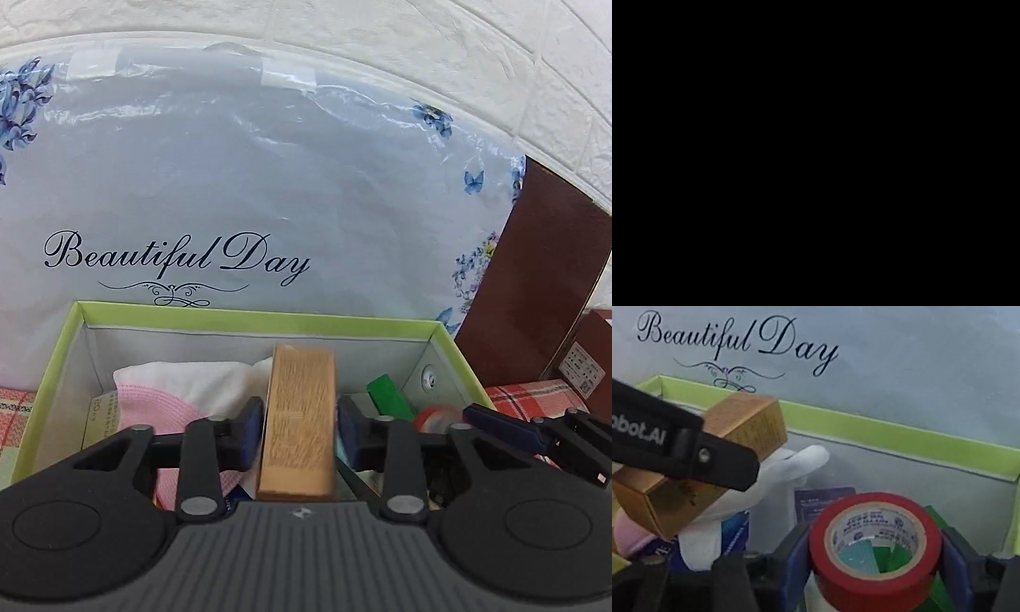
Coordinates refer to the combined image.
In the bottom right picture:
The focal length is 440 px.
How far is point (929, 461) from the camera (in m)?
0.257
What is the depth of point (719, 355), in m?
0.287
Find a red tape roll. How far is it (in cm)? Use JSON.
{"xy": [872, 592], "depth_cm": 11.2}
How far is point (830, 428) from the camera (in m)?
0.272
